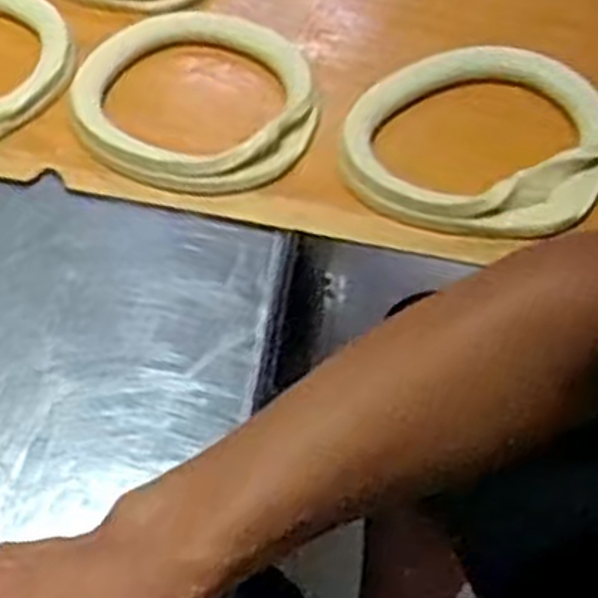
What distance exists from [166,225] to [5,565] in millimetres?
244

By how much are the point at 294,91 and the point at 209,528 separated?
1.131 feet

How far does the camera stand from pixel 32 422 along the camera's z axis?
1.695 feet

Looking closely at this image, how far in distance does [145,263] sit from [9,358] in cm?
9.3

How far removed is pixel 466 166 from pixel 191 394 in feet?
0.734

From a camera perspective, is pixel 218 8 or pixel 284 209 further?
pixel 218 8

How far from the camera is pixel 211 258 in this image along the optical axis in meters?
0.586

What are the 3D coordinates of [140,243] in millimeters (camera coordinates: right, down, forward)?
(-91, -32, 586)

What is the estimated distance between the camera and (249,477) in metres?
0.430

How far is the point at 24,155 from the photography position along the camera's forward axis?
2.050 feet

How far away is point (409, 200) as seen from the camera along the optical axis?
59.3 cm

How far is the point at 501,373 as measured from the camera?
0.425 metres

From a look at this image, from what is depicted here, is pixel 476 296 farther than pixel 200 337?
No

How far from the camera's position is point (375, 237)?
59.3cm

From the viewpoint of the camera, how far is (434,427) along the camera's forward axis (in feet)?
1.394

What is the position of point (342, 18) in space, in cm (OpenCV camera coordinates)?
(2.9, -19.0, 70.3)

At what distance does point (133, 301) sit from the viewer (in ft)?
1.842

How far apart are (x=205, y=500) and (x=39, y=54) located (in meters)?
0.379

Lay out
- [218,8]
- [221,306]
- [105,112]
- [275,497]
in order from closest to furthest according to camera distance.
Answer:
[275,497], [221,306], [105,112], [218,8]

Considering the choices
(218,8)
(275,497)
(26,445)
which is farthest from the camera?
(218,8)

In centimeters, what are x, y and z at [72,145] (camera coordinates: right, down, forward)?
(-13.8, -9.4, 62.1)
